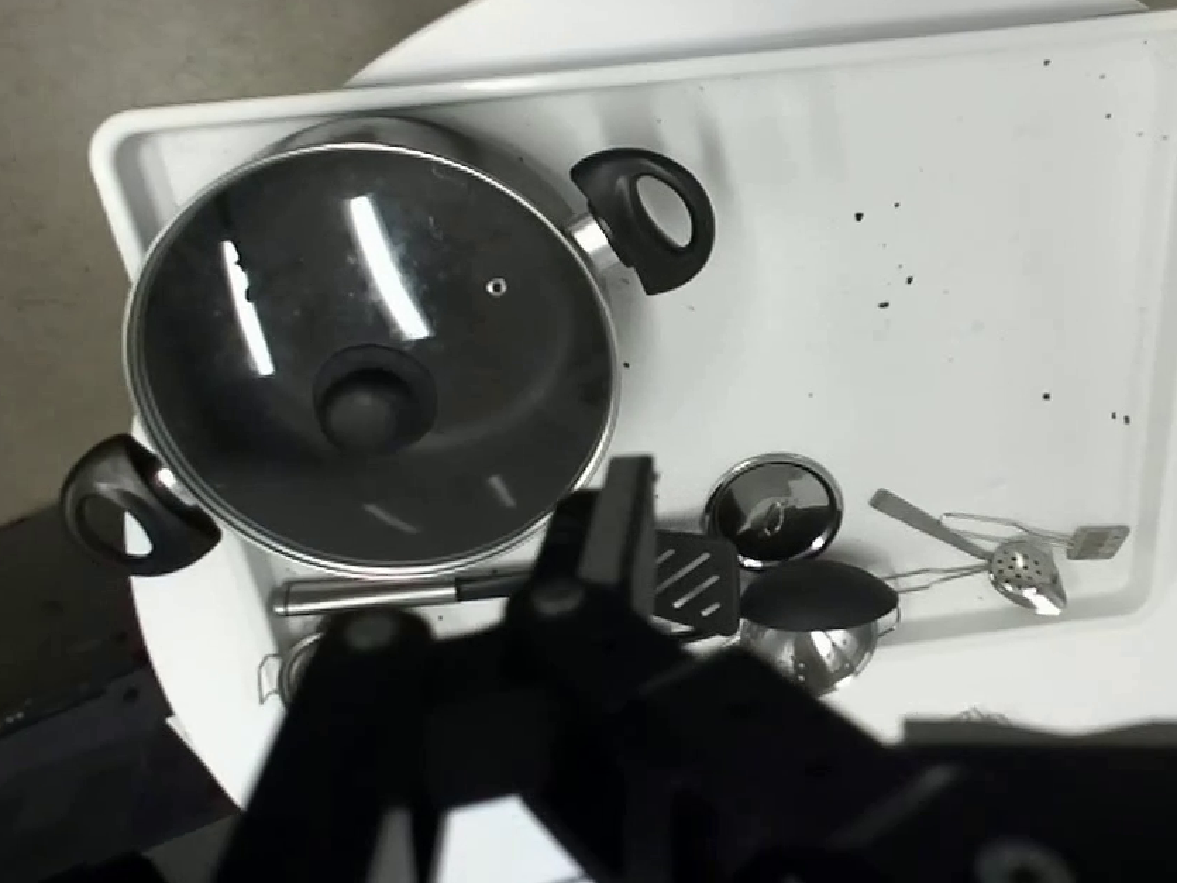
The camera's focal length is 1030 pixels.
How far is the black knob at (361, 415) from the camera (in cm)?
50.4
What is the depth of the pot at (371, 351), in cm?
58.1
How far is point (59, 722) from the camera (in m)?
1.155
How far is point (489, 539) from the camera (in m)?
0.610
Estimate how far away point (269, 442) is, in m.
0.590
